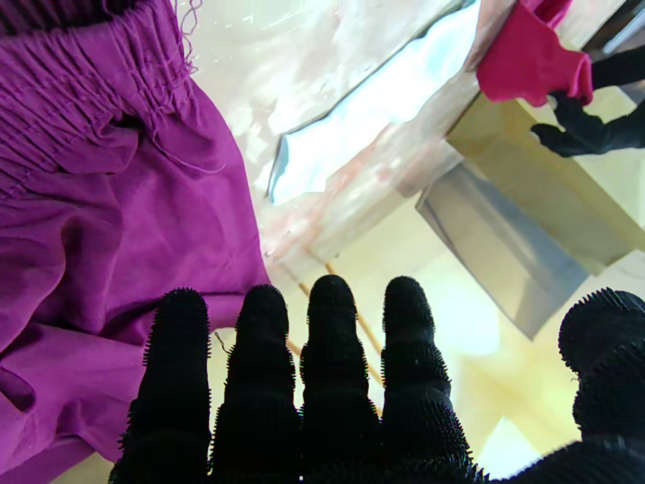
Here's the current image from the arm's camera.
**Camera-wise, the spot at pixel (110, 124) or the spot at pixel (250, 277), which is closer?
A) the spot at pixel (250, 277) B) the spot at pixel (110, 124)**
B) the spot at pixel (110, 124)

**Of the two, the spot at pixel (246, 281) and the spot at pixel (235, 156), which one is farther back?
A) the spot at pixel (246, 281) B) the spot at pixel (235, 156)**
A) the spot at pixel (246, 281)

**What's the camera's distance to the spot at pixel (21, 452)?
A) 20.2 cm B) 43.6 cm**
A) 20.2 cm

**depth from camera for the spot at pixel (174, 228)
A) 142.1 cm B) 19.7 cm C) 38.0 cm D) 73.5 cm**
B) 19.7 cm

**What's the distance from my viewpoint to the spot at pixel (349, 46)?
A) 8.5 cm B) 18.3 cm**
B) 18.3 cm

